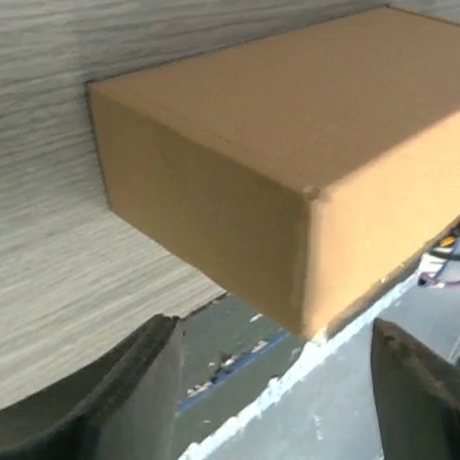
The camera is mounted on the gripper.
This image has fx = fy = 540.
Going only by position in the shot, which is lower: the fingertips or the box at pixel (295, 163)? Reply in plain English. The fingertips are lower in the shot.
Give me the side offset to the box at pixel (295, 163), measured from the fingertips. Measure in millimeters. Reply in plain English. 6 mm right, approximately.
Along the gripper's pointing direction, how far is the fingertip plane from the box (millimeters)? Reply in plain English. 27 mm forward.
